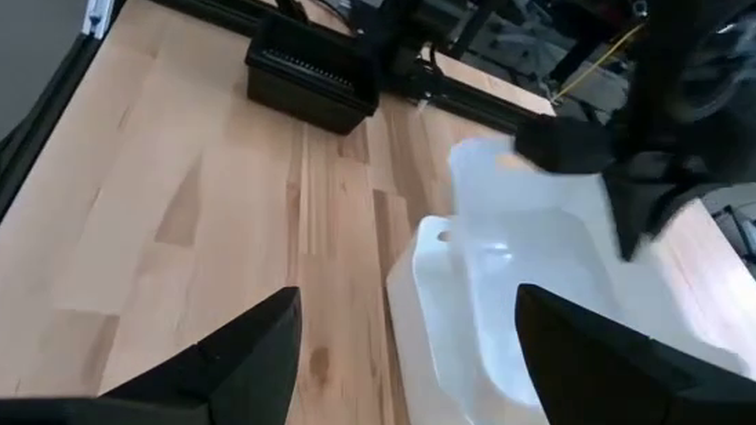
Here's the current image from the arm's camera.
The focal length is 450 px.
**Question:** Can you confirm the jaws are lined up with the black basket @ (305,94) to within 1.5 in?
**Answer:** no

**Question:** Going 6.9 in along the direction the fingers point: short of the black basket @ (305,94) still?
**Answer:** yes

